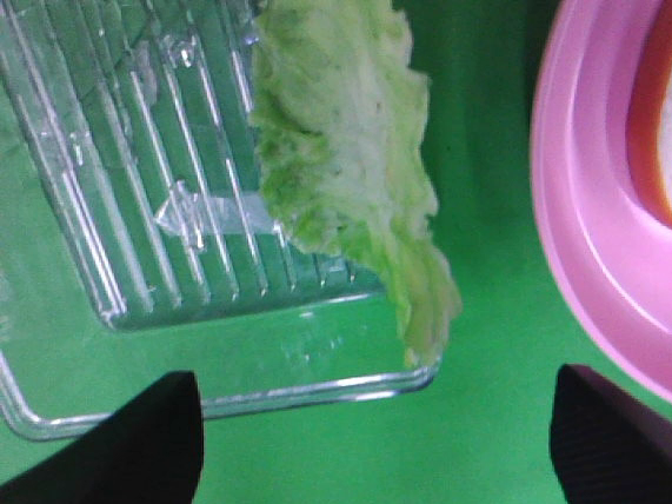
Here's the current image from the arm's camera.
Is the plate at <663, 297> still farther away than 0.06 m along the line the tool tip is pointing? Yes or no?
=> Yes
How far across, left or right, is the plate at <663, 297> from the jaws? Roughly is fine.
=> Right: 10 cm
